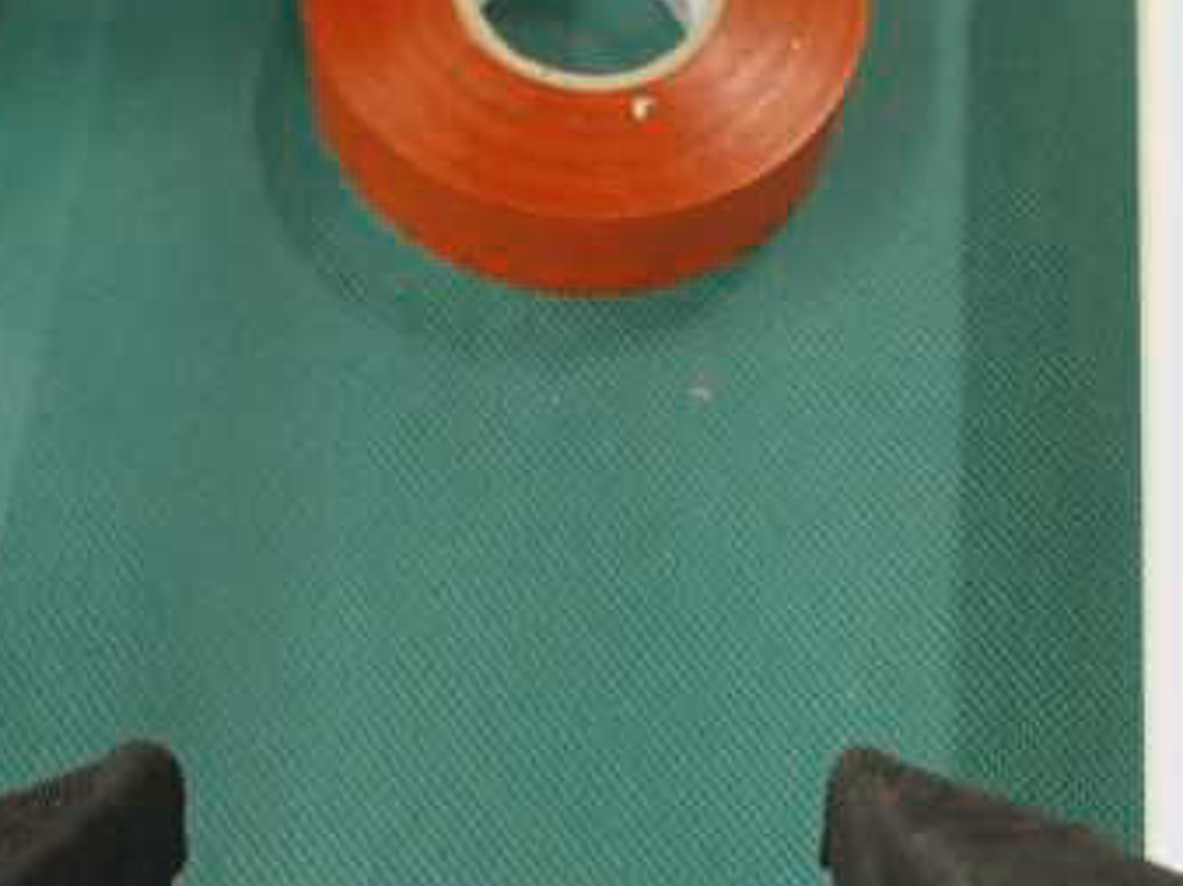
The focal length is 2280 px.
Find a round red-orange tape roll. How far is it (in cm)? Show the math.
Position in the image: (544, 176)
Edge pixels: (313, 73), (852, 73)
Size in pixels = 852 - 313 = 539 px
Actual size ~ 6.9 cm
Distance from the camera = focal length * actual size / size in pixels = 2280 * 6.9 / 539 = 29.2 cm
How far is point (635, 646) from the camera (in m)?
0.283
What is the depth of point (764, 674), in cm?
28.2
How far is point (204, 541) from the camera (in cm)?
28.4
